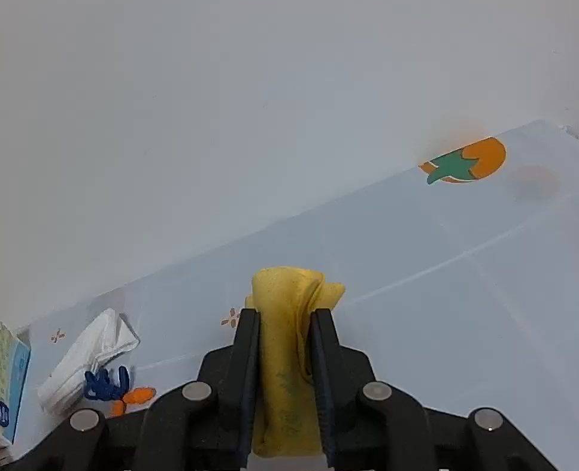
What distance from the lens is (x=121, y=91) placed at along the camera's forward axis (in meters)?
0.250

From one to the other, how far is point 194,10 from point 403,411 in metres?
0.272

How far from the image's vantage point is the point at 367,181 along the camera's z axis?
1.097ft

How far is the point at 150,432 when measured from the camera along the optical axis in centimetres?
6.4

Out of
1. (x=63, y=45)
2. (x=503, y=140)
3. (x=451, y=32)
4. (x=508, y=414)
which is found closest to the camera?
(x=508, y=414)

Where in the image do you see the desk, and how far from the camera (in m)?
(548, 321), 0.167 m

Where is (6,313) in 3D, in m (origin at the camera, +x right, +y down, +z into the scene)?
(-0.349, 0.099, 0.349)

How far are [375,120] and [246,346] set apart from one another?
0.256 m

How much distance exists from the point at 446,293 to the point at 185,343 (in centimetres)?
18.6

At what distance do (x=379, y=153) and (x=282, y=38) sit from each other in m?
0.134

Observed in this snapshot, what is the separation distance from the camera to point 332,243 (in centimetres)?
29.2

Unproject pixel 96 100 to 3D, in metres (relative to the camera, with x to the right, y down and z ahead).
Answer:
(-0.153, -0.107, 0.249)

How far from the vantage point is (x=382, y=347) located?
0.202 meters

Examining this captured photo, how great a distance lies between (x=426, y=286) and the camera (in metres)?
0.224

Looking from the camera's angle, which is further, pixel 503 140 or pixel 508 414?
pixel 503 140

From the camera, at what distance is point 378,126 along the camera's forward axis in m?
0.305

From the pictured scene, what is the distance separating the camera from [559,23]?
0.264 meters

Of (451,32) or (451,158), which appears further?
(451,158)

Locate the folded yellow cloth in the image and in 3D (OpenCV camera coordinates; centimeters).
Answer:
(285, 351), at (-0.1, 3.6, 11.1)
